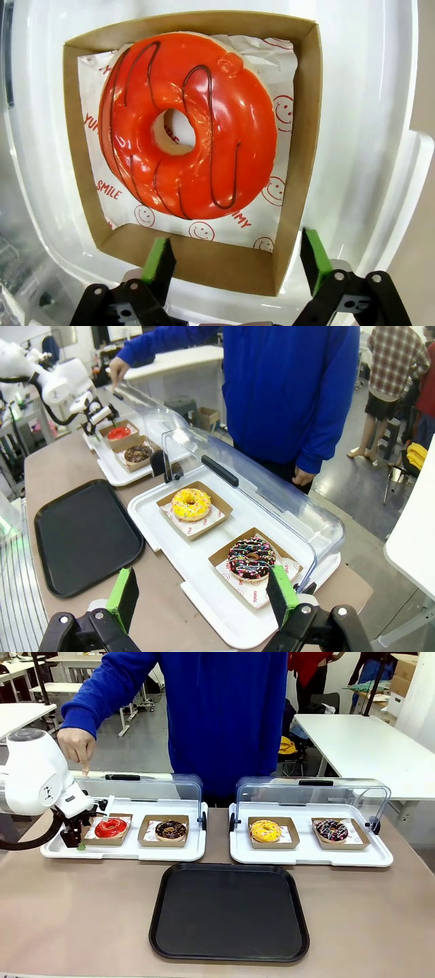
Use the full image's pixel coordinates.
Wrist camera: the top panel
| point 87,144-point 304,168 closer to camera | point 304,168 |
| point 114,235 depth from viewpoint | 6.6 inches |
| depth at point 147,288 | 3.5 inches |
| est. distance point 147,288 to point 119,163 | 2.4 inches |
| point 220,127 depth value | 3.7 inches |
